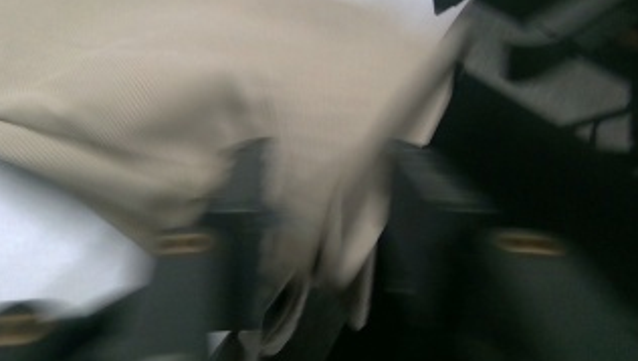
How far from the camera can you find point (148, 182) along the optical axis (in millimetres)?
145

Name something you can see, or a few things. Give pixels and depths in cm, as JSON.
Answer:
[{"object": "cloth", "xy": [158, 87], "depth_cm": 16.0}]

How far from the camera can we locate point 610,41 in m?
0.157

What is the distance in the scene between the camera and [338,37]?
0.222 m

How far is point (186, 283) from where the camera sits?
0.207ft

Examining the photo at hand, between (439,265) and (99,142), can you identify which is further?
(99,142)

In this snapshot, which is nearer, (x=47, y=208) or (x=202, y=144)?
(x=47, y=208)

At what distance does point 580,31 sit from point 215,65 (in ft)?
0.436

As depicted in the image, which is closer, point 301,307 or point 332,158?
point 301,307

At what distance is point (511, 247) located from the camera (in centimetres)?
6.8

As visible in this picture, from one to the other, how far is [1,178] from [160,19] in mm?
104

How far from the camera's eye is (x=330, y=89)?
199mm

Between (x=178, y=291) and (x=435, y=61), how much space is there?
0.661 ft

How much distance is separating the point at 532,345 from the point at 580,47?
5.28 inches

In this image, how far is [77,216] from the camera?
0.433 feet

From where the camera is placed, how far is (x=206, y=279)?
0.064 metres

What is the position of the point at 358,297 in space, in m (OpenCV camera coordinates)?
(0.012, 0.038, 0.143)

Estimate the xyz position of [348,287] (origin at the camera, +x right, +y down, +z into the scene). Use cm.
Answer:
(0.9, 3.4, 14.2)
